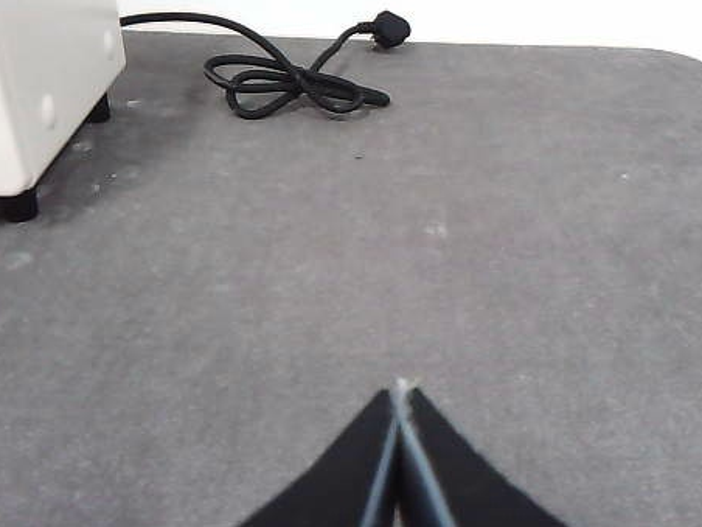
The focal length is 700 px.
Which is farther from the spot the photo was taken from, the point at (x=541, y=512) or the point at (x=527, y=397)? point at (x=527, y=397)
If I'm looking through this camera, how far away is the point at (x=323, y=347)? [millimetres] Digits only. 327
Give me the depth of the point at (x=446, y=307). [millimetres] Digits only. 355
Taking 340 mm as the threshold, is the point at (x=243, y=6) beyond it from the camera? Yes.
